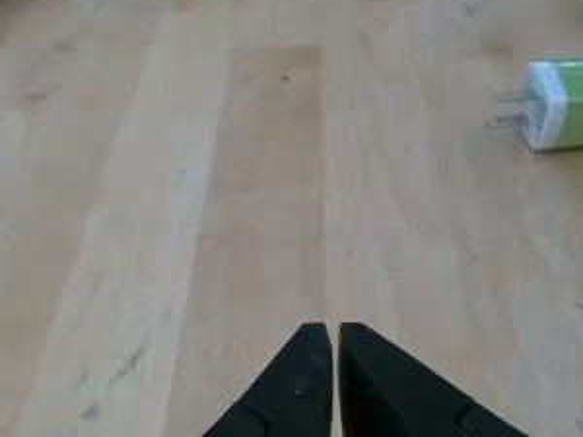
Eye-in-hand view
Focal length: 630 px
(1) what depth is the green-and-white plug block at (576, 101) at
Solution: 23.1 cm
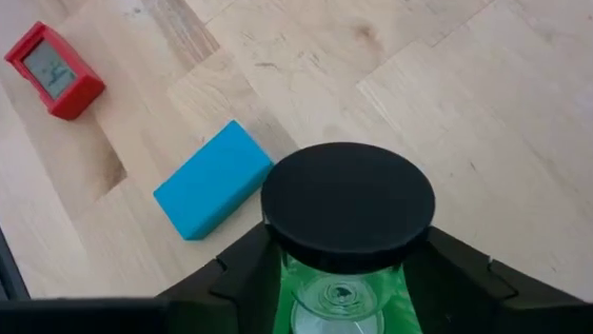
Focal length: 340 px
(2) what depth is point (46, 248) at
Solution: 22.0 cm
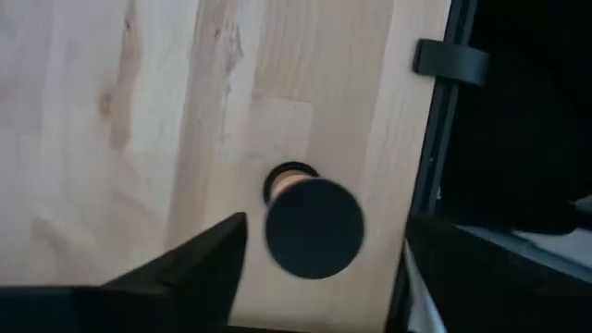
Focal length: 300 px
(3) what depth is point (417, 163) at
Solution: 23.6 cm
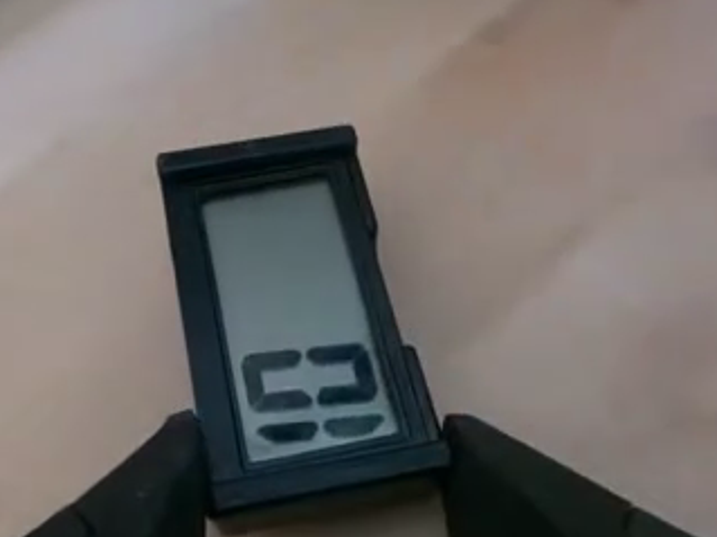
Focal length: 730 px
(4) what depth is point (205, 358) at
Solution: 10.0 cm
